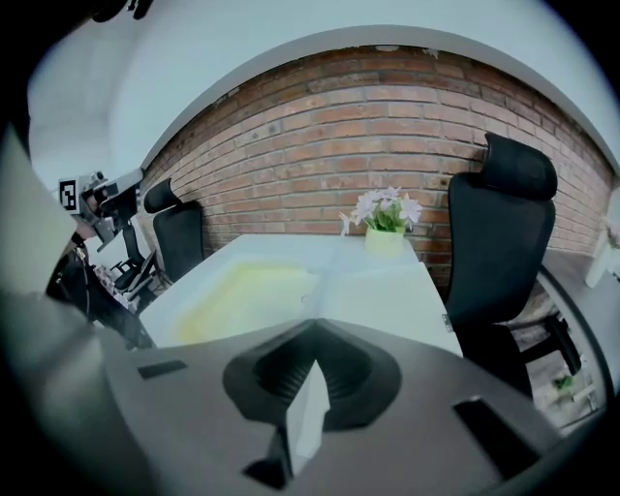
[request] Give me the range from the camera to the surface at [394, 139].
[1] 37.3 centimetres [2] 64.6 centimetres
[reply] [1] 37.3 centimetres
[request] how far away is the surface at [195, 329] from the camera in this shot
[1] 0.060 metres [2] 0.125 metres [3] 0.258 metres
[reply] [3] 0.258 metres
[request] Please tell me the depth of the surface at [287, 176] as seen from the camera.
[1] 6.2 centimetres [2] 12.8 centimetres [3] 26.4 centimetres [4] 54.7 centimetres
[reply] [4] 54.7 centimetres
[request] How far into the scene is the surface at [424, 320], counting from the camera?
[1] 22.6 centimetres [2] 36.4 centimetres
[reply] [1] 22.6 centimetres
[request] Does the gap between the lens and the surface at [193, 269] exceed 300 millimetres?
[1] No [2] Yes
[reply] [2] Yes
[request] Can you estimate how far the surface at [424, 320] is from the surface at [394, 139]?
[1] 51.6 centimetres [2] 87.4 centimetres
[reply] [1] 51.6 centimetres
